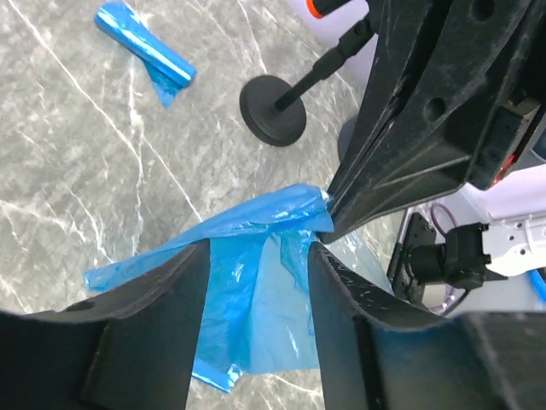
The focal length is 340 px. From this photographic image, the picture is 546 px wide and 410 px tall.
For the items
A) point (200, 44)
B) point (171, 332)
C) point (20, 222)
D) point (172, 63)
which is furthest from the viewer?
point (200, 44)

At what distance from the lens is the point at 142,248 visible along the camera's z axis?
0.35 m

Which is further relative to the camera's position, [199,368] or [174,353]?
[199,368]

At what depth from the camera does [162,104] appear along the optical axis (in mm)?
403

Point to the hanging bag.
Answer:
(255, 282)

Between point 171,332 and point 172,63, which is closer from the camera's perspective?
point 171,332

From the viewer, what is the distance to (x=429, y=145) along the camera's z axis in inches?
6.06

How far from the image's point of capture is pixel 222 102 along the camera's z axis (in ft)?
1.48

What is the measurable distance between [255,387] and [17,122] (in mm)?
372

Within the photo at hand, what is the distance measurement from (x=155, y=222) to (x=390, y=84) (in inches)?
11.74

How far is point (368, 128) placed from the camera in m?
0.14

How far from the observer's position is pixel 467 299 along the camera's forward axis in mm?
662

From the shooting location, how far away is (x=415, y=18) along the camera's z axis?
0.12m

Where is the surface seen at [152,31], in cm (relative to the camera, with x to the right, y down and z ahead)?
(-15.2, -22.3, 42.0)

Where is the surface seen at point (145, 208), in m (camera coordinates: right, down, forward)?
(-0.138, 0.002, 0.363)

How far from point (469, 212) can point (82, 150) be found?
760mm

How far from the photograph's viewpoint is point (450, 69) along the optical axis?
0.12 meters

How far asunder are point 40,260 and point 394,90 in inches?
12.74
